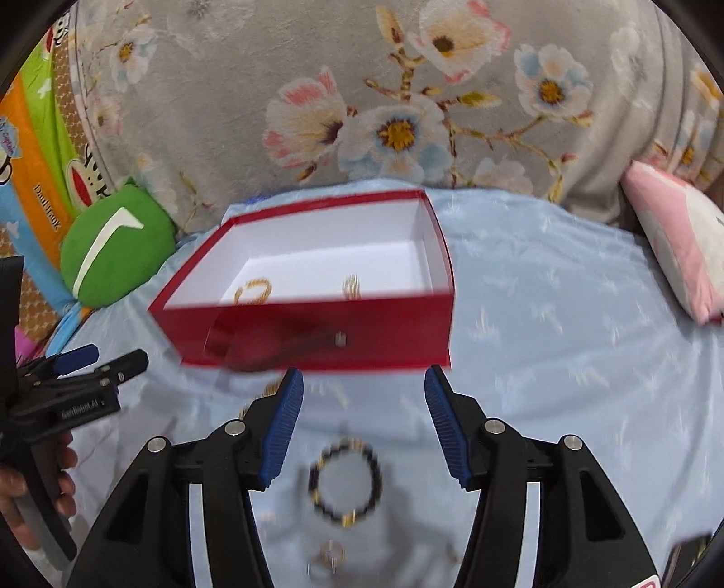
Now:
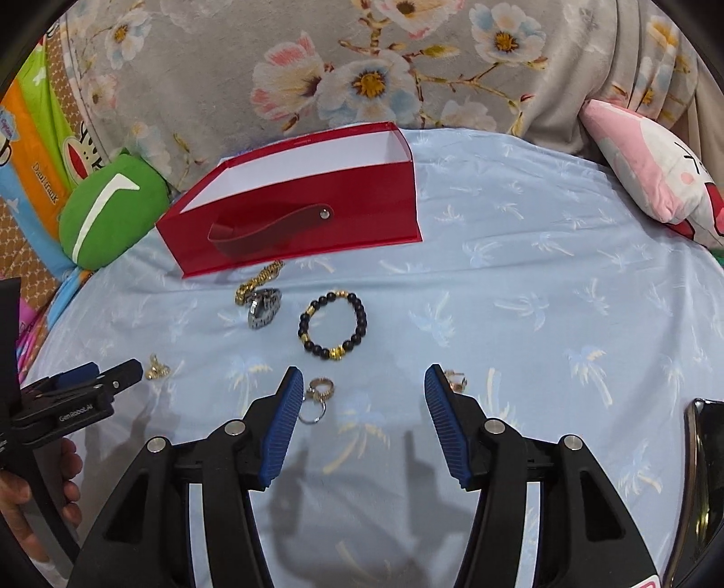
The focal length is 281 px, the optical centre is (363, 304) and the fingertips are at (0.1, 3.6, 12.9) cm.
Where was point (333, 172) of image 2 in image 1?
[353, 300]
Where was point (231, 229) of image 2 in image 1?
[231, 337]
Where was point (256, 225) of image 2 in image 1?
[259, 342]
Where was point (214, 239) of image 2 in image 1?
[212, 350]
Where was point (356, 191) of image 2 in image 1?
[379, 316]
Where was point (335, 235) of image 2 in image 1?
[351, 357]
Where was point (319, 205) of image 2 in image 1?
[334, 329]
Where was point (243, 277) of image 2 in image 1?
[246, 389]
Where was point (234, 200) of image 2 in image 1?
[233, 310]
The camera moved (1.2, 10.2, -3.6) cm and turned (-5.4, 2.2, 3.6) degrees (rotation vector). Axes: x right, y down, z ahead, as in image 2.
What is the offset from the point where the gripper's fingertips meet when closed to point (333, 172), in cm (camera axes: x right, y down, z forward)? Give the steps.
Same point in image 1: (353, 300)
Lens distortion: too large to triangulate
Depth ≈ 24.6 cm
Right of the camera ≈ -2.9 cm
Down from the camera ≈ -12.6 cm
From the fingertips = (right, down, depth) − fingertips = (-2.9, -12.6, 24.6) − (0.1, 3.6, 12.9) = (-3.0, -16.2, 11.7) cm
Between the fingers? no
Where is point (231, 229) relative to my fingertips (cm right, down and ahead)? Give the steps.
Same point in image 1: (231, 337)
Lens distortion: too large to triangulate
Depth ≈ 28.5 cm
Right of the camera ≈ -15.0 cm
Down from the camera ≈ -8.5 cm
From the fingertips = (right, down, depth) − fingertips = (-15.0, -8.5, 28.5) − (0.1, 3.6, 12.9) = (-15.1, -12.1, 15.6) cm
Between the fingers? no
